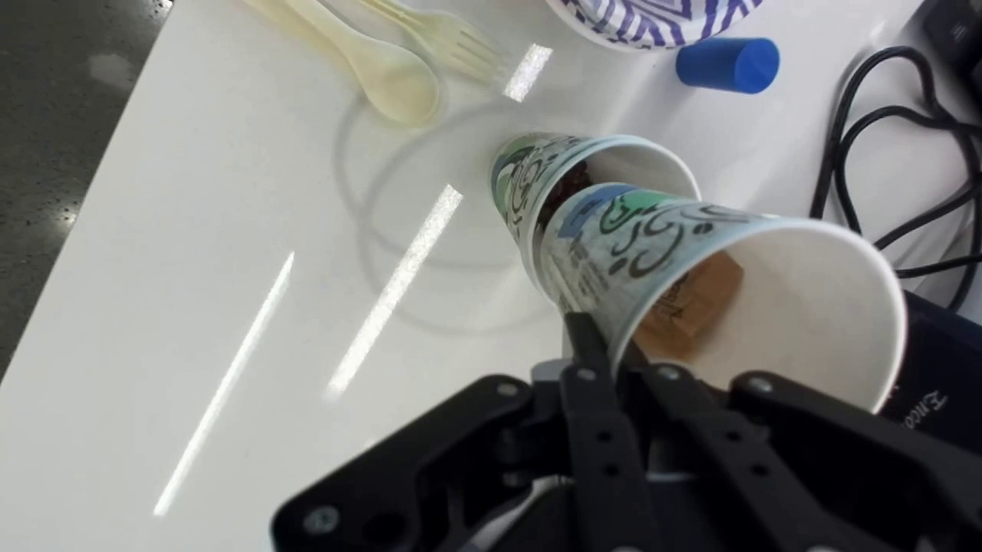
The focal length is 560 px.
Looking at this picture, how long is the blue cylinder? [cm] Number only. 6.4
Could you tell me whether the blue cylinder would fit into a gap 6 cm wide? Yes
